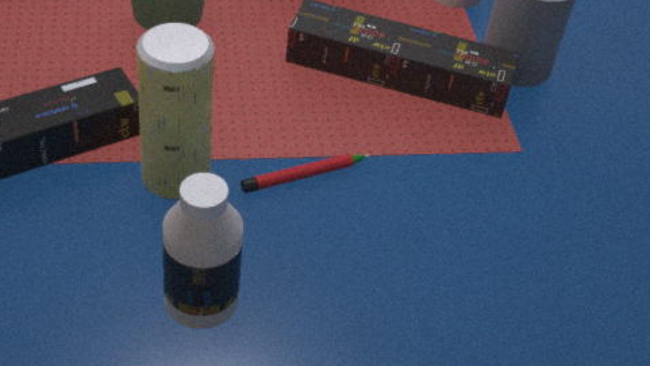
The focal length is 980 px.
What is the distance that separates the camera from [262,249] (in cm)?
72.5

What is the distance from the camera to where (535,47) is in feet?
2.82

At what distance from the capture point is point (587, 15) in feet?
3.23

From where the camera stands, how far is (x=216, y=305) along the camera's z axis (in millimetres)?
655

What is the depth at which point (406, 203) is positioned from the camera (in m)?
0.77

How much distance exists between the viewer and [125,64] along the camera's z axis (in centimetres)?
85.6
